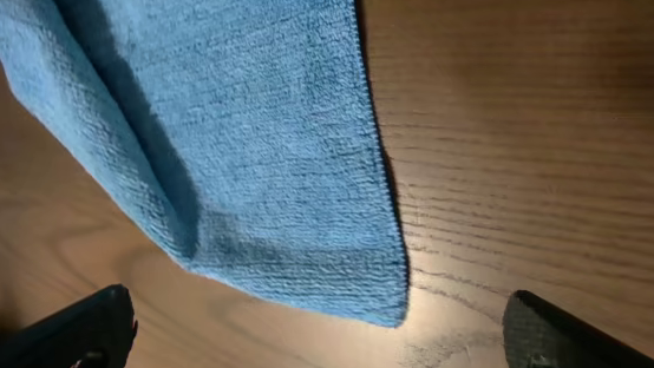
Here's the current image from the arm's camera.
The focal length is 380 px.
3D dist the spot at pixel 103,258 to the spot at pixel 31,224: 4 in
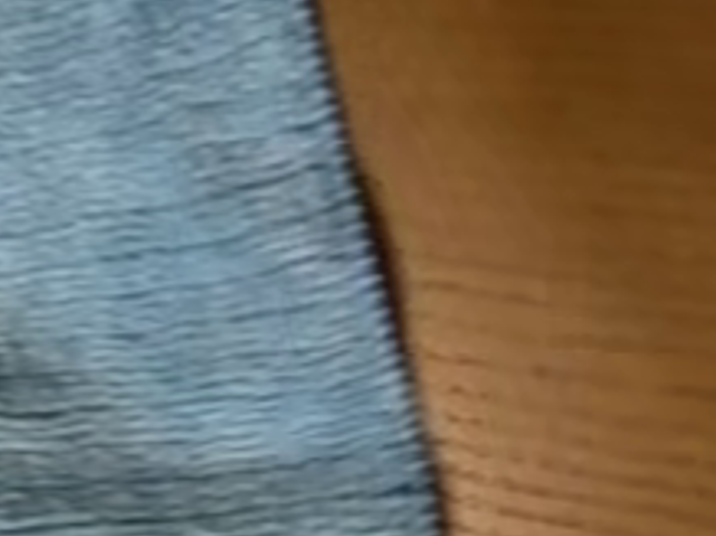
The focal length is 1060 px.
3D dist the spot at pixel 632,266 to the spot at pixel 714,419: 1 in
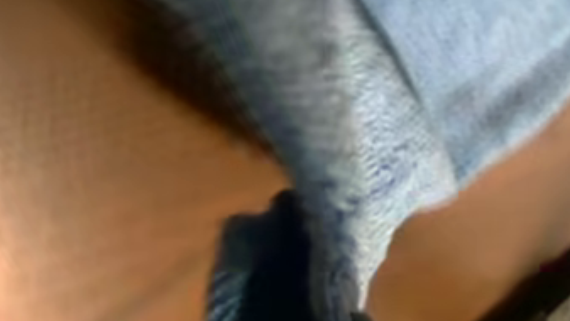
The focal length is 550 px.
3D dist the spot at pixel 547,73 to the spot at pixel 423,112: 4 in
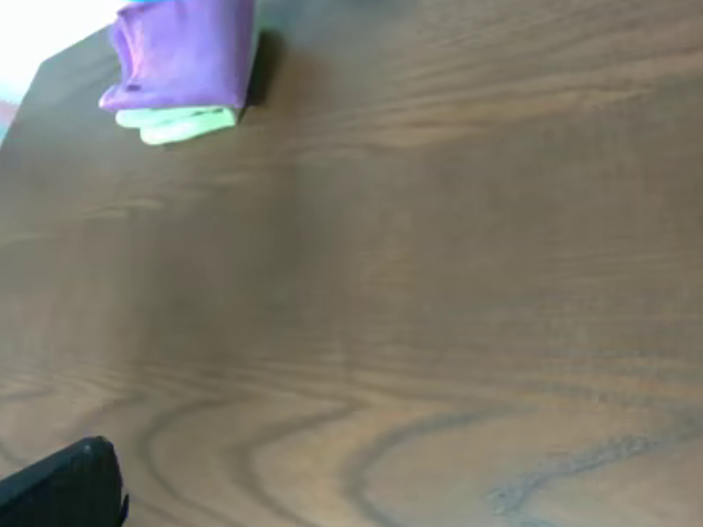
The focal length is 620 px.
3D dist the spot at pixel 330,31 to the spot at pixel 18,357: 18 in
